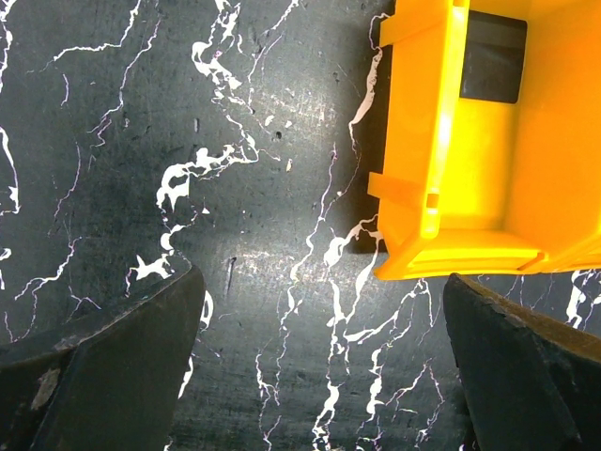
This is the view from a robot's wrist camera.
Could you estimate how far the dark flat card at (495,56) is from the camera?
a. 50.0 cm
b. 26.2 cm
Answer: b. 26.2 cm
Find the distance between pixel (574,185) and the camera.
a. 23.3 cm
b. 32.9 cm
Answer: a. 23.3 cm
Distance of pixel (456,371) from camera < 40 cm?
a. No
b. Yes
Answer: b. Yes
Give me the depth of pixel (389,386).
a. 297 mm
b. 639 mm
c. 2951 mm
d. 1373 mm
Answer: a. 297 mm
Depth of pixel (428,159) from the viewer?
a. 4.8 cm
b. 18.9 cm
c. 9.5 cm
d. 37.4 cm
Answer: b. 18.9 cm
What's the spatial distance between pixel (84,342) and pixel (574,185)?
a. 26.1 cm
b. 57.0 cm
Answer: a. 26.1 cm
